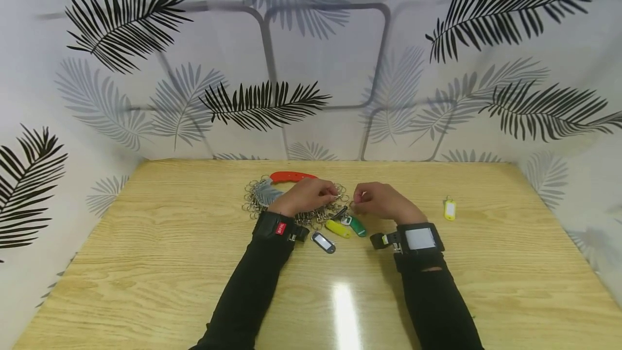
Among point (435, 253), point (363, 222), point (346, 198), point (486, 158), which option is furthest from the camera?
point (486, 158)

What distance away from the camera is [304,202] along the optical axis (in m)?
0.45

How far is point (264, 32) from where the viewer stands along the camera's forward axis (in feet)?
1.32

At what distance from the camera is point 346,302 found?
43.3cm

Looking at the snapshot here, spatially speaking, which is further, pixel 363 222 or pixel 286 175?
pixel 286 175

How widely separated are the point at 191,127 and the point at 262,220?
32.1 centimetres

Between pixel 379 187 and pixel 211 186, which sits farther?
pixel 211 186

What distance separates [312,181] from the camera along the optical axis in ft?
1.65

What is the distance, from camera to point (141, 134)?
0.61 m

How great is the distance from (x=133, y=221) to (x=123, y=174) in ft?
0.49

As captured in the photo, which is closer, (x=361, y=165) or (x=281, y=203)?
(x=281, y=203)

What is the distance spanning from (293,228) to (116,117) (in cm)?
46.0

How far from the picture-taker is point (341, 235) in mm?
519

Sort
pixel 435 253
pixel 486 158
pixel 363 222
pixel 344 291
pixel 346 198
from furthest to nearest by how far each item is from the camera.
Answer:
pixel 486 158 → pixel 346 198 → pixel 363 222 → pixel 344 291 → pixel 435 253

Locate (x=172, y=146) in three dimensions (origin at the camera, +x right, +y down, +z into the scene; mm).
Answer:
(-349, -81, 640)

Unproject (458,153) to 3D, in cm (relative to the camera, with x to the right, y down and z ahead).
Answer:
(37.9, -6.3, 64.1)

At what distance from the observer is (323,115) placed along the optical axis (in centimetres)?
53.3

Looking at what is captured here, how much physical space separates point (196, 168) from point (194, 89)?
0.833ft

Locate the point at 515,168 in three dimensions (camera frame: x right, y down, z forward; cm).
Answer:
(52.6, -2.1, 64.2)

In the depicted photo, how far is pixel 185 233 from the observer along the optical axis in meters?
0.53

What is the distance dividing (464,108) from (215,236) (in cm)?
61.6

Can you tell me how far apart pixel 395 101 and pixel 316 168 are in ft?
0.88

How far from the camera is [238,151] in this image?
0.67 metres
